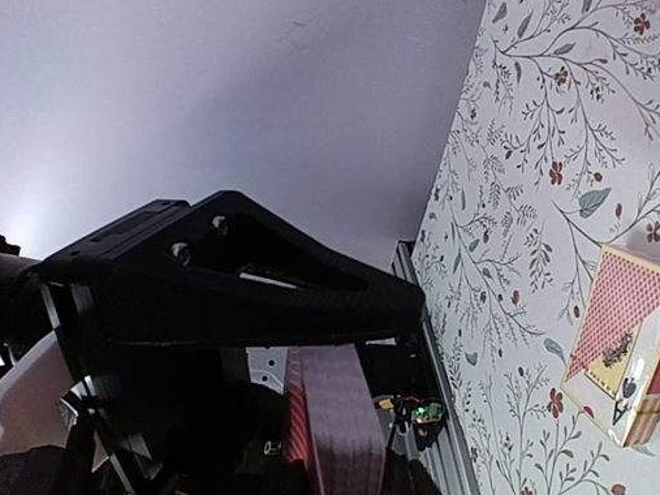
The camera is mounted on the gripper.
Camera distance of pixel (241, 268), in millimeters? Roughly 140 mm
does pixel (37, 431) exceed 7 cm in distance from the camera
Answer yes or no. Yes
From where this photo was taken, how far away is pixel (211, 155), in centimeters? Roughly 60.2 cm
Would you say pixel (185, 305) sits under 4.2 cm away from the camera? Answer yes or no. No
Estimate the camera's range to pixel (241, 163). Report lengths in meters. Roughly 0.611 m
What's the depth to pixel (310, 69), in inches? Roughly 21.1 in
